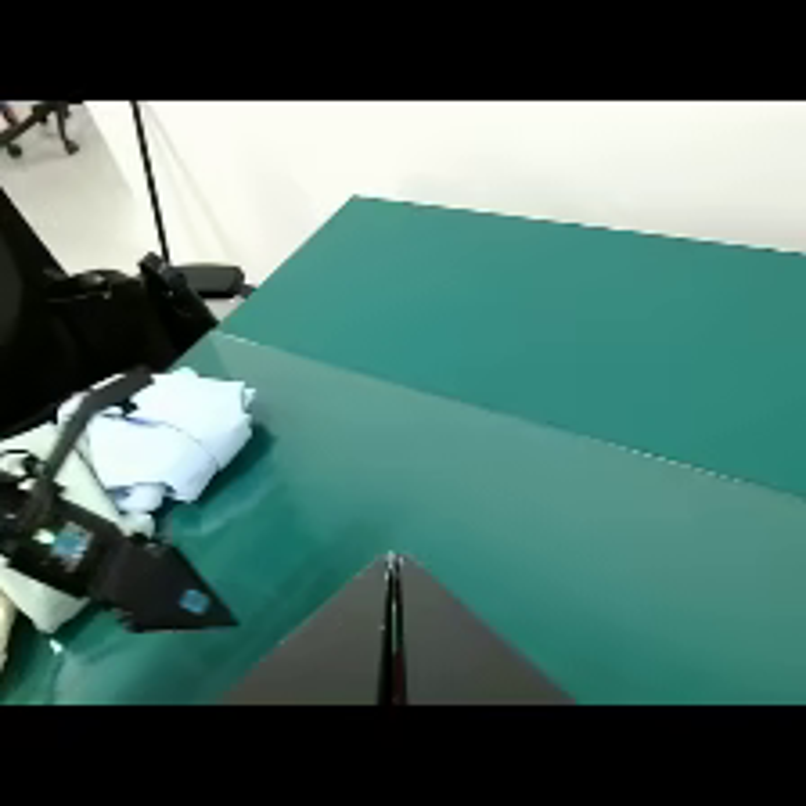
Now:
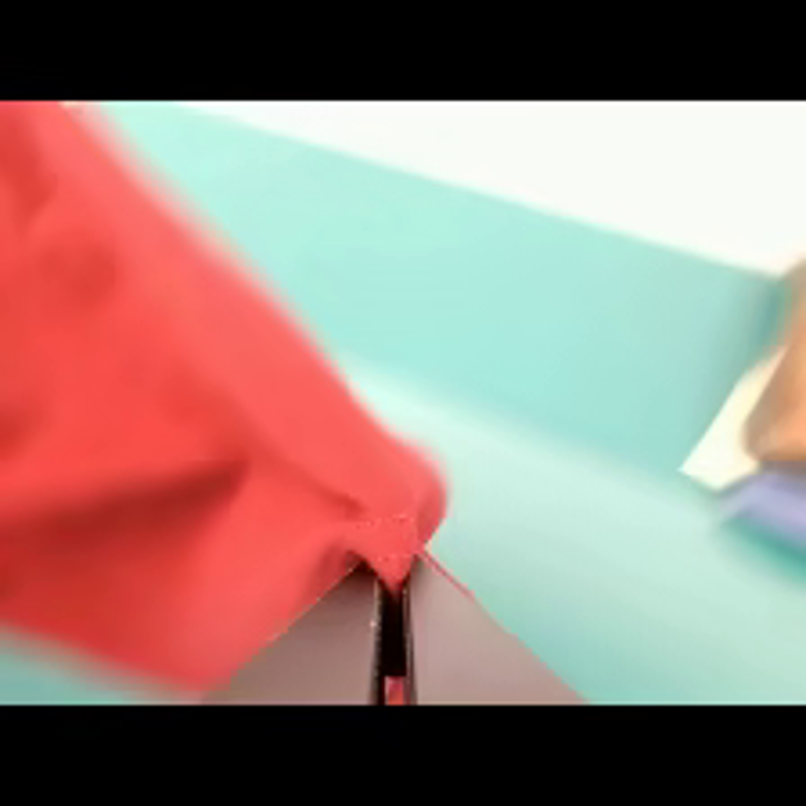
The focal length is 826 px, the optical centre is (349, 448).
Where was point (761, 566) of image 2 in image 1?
out of view
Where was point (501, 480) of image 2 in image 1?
out of view
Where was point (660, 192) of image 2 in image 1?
out of view
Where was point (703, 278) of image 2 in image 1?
out of view
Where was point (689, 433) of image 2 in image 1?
out of view
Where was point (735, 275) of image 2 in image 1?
out of view
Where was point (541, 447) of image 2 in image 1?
out of view
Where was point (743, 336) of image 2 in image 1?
out of view
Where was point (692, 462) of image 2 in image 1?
out of view
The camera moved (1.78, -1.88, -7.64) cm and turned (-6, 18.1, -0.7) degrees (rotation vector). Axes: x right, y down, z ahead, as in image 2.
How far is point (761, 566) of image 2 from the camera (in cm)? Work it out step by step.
Match in image 1: out of view, so can't triangulate
Depth ≈ 74.2 cm
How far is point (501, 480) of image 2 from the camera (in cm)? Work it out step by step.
Match in image 1: out of view, so can't triangulate
Depth ≈ 80.2 cm
